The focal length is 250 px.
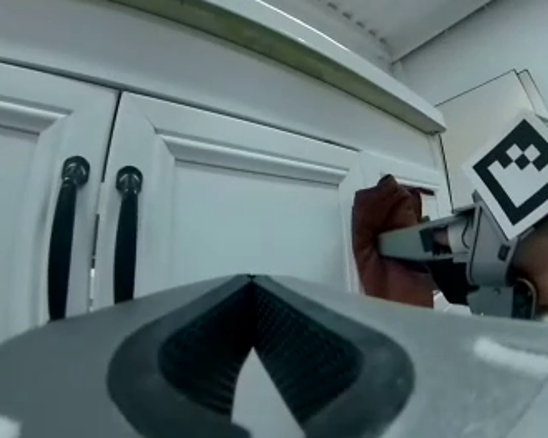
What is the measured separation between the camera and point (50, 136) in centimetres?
12.7

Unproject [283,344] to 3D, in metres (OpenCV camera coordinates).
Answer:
(0.004, 0.050, 0.099)

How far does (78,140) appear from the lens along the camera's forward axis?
139 millimetres

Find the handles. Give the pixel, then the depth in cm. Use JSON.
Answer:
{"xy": [127, 236], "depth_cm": 13.7}

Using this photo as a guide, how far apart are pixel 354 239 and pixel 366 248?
0.59 inches

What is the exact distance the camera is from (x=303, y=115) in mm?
272

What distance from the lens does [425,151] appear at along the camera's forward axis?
0.489 m

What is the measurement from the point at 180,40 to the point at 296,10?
2.489m

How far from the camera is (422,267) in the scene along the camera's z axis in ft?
0.758

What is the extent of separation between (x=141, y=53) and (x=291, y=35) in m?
0.166

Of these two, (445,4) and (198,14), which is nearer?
(198,14)

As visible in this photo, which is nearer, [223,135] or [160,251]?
[160,251]

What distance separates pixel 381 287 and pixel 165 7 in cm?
35.4

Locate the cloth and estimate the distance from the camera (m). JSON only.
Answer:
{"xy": [372, 264], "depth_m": 0.266}

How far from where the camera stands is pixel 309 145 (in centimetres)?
27.0

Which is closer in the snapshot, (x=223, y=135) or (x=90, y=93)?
(x=90, y=93)

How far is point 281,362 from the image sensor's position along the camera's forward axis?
0.334 feet

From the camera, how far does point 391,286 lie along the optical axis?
0.252m

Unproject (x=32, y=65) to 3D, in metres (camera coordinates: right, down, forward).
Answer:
(-0.182, -0.103, 0.112)
